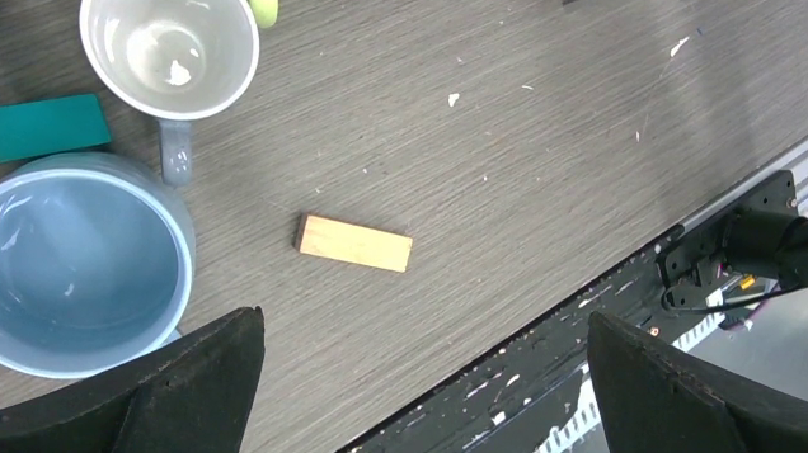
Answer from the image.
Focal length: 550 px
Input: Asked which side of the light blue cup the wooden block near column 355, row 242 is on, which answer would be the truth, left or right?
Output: right
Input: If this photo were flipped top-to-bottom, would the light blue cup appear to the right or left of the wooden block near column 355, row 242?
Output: left
